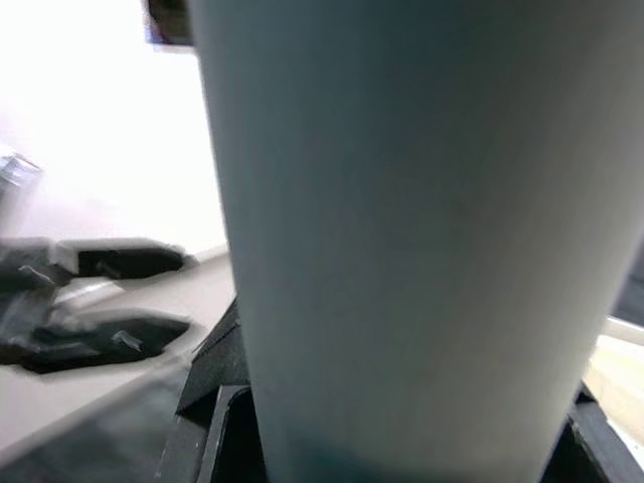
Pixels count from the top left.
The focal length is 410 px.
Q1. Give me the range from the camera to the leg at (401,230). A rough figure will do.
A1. 42 millimeters

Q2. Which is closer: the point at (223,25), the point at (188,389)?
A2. the point at (223,25)

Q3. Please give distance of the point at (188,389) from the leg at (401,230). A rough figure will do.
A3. 47 millimeters

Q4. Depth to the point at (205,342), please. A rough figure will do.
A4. 80 millimeters

